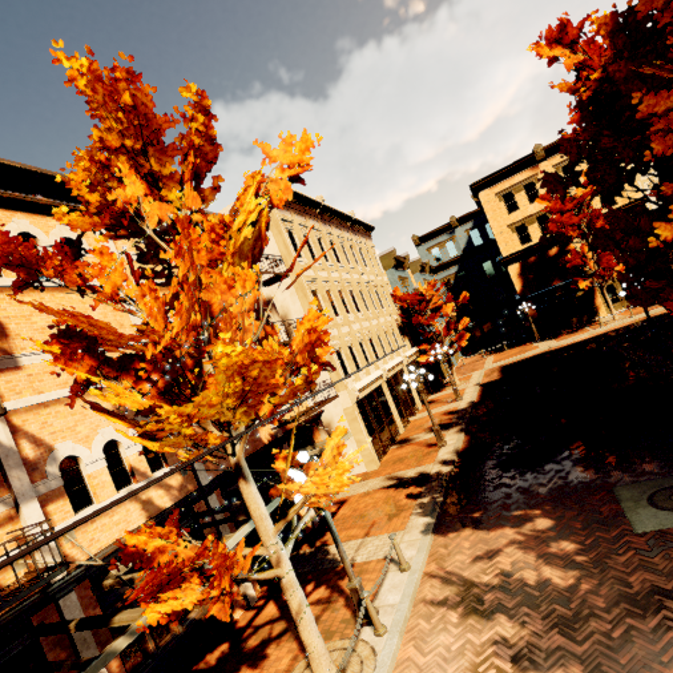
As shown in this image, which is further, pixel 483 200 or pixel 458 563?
pixel 483 200

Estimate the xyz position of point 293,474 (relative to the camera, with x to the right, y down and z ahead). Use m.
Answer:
(-0.88, 2.84, 8.61)

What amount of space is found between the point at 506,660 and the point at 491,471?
305 inches

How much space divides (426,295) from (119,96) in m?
24.5

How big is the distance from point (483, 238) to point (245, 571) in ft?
161

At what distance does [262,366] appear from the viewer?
18.6 ft

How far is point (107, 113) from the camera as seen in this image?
648 cm

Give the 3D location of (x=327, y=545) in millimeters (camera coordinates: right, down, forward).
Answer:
(-251, 6388, 12655)

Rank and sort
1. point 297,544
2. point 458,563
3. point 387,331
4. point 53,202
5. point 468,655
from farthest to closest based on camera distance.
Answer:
point 387,331, point 297,544, point 53,202, point 458,563, point 468,655

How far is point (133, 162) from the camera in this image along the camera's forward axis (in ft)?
22.7

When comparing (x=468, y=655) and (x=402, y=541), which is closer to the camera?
(x=468, y=655)

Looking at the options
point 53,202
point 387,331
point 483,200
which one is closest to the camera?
point 53,202

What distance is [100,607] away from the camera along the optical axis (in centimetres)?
817

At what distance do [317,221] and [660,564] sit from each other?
20.6 m

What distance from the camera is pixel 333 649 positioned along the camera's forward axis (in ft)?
26.0

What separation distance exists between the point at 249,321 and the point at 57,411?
489cm

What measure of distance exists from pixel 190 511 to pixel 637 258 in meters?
13.3

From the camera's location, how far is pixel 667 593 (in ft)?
21.0

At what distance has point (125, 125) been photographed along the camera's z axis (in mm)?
6613

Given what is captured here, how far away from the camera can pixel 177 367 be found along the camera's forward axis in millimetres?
6365

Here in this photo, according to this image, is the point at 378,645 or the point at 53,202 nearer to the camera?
the point at 378,645

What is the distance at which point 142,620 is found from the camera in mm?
5698

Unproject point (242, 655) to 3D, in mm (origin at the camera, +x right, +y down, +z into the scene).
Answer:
(-2032, 6939, 8966)
